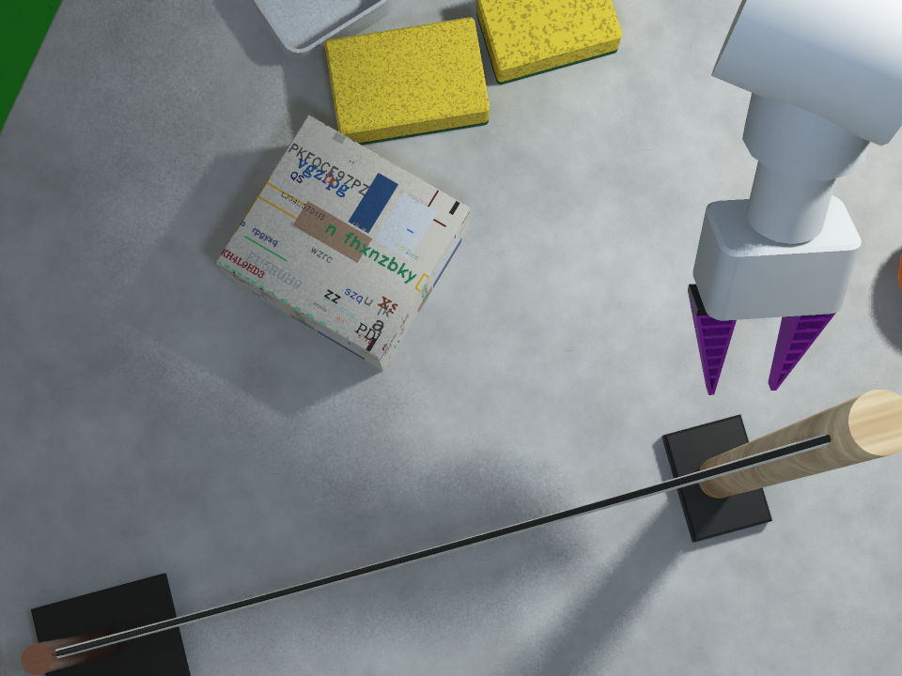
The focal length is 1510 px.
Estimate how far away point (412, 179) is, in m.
1.07
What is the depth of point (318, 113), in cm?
115.5
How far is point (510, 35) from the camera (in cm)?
112.5
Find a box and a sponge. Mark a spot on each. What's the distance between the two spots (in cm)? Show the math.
Box: pixel (345, 242), depth ≈ 106.8 cm
Sponge: pixel (408, 82), depth ≈ 111.9 cm
Gap across the image ≈ 13.0 cm
Depth gap = 111.9 - 106.8 = 5.1 cm
Distance = sqrt(gap across the image^2 + depth gap^2) = sqrt(13.0^2 + 5.1^2) = 14.0 cm
